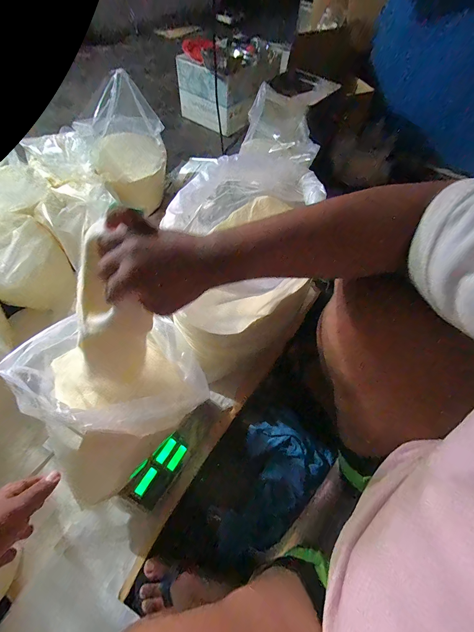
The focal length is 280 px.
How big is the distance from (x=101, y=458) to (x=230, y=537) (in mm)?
313

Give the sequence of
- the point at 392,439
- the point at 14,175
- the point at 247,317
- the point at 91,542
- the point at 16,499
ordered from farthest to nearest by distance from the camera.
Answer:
the point at 14,175, the point at 91,542, the point at 247,317, the point at 392,439, the point at 16,499

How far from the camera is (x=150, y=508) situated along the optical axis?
62.0 cm

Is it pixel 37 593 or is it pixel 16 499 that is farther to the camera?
pixel 37 593

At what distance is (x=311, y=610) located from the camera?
0.976 ft

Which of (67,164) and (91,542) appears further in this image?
(67,164)

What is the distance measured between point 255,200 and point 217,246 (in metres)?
0.448

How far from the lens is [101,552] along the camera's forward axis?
602 millimetres

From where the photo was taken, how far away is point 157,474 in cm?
63.9

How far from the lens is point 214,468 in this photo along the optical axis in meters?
0.663

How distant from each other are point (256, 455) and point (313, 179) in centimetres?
64.2

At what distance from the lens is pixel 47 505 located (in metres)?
0.626

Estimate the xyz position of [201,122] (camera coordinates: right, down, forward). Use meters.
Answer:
(-0.179, -0.975, 1.427)

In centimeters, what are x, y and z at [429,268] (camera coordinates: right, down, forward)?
(19.2, -4.7, 28.1)

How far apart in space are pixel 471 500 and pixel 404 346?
0.175 m

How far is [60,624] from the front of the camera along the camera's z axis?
52.6 cm

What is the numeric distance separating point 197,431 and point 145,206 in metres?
0.846

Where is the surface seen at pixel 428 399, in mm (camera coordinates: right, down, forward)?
(234, 102, 346)

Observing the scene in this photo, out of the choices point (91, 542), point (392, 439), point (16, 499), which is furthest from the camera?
point (91, 542)

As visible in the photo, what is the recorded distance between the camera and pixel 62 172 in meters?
0.928

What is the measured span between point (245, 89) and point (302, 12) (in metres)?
0.616

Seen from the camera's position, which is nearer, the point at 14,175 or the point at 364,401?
the point at 364,401

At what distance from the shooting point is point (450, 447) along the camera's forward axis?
0.247 meters
